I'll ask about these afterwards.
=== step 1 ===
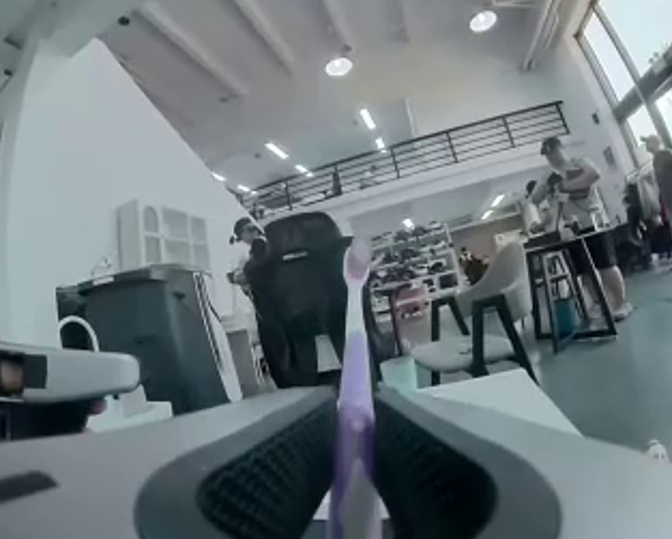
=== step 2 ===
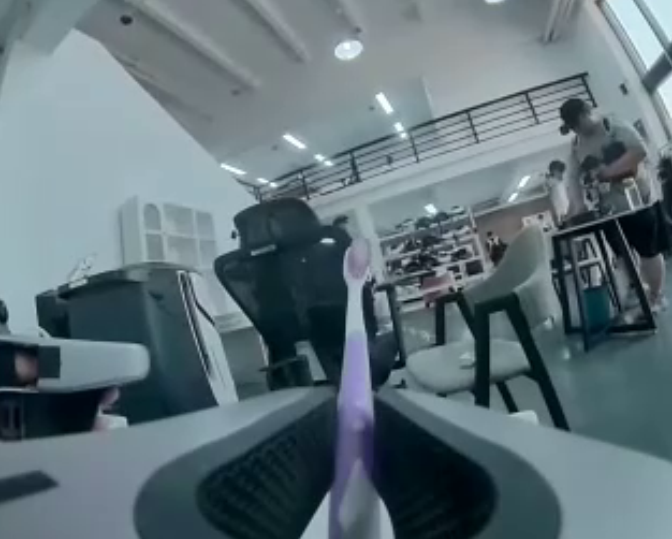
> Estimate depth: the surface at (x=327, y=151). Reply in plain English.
It's about 639 cm away.
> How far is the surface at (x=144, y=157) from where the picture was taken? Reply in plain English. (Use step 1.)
About 295 cm.
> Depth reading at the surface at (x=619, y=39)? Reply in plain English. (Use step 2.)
Around 318 cm.
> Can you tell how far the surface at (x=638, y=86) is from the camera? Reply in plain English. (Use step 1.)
The depth is 306 cm.
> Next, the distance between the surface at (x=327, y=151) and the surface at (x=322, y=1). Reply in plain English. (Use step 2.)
289 cm or so.
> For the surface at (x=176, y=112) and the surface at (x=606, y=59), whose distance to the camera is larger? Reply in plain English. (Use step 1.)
That would be the surface at (x=176, y=112).
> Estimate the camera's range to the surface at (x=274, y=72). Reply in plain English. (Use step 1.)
That's 582 cm.
